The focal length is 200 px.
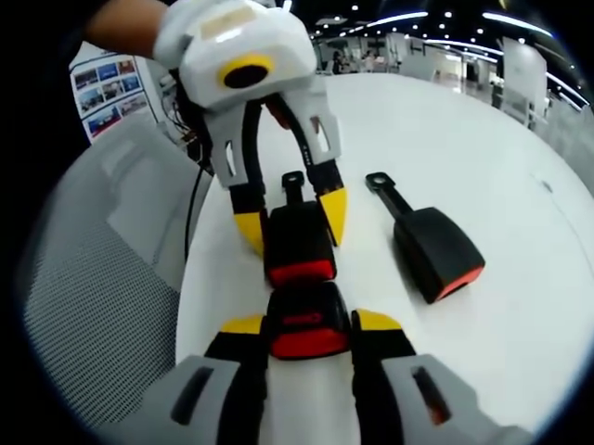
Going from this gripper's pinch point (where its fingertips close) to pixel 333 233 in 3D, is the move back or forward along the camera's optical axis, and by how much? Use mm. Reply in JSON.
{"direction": "forward", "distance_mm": 32}

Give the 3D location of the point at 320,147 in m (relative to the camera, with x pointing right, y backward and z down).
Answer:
(0.012, -0.132, -0.057)

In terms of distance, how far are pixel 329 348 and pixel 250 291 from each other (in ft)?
0.274

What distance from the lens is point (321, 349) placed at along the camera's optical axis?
0.315 feet

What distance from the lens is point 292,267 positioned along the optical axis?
126mm

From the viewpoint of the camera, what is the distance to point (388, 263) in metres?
0.145

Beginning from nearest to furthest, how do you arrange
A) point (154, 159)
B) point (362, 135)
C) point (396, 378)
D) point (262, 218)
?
1. point (396, 378)
2. point (262, 218)
3. point (154, 159)
4. point (362, 135)

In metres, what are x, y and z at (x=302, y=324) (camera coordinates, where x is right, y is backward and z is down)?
(-0.001, -0.100, 0.054)

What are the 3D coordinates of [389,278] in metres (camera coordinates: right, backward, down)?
(0.065, -0.136, 0.039)

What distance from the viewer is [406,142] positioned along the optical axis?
272 millimetres

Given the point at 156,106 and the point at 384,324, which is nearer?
the point at 384,324

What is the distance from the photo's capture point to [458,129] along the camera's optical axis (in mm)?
297

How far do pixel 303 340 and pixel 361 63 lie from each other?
619.9 centimetres

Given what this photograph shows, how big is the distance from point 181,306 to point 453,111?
75.0 centimetres

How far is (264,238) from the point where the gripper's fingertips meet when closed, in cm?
7.0

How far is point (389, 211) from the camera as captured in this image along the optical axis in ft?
0.593

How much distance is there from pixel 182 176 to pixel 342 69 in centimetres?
629.7

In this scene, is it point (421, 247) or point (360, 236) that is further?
point (360, 236)

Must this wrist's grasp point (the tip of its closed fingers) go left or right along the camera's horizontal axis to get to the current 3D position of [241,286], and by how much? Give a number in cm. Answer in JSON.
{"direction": "left", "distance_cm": 5.7}

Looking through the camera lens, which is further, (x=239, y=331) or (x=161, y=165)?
(x=161, y=165)

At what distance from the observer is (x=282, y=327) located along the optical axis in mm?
101

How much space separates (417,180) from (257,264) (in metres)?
0.203

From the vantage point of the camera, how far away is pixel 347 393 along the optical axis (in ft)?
0.288

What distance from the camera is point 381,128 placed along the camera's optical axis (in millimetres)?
321

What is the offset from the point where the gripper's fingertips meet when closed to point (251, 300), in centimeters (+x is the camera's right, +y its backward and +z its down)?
(-4.6, -2.1, -0.3)

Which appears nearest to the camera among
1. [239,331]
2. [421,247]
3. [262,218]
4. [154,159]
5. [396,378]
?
[396,378]
